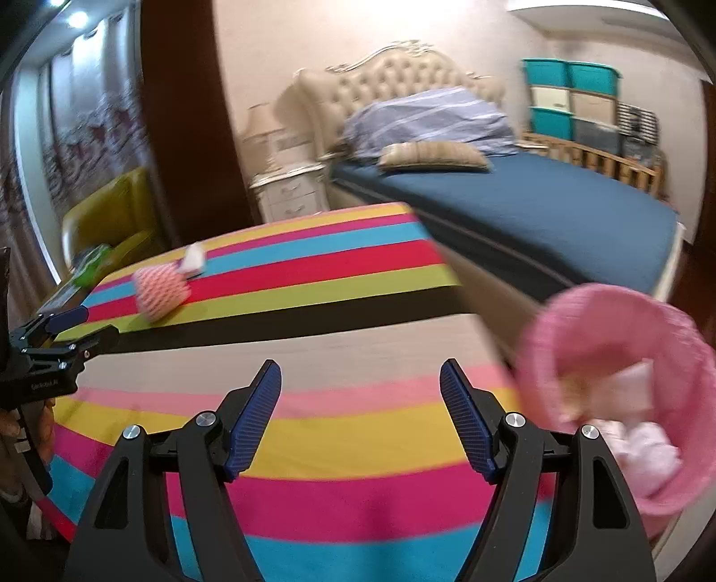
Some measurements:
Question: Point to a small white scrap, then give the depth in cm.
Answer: (x=195, y=258), 37.7cm

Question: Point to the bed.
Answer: (x=537, y=202)

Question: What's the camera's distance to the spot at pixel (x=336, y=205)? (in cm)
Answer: 186.7

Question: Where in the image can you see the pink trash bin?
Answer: (x=582, y=323)

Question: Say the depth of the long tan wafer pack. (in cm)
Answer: No long tan wafer pack in view.

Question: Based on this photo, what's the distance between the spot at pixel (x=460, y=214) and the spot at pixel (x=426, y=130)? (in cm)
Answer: 100.0

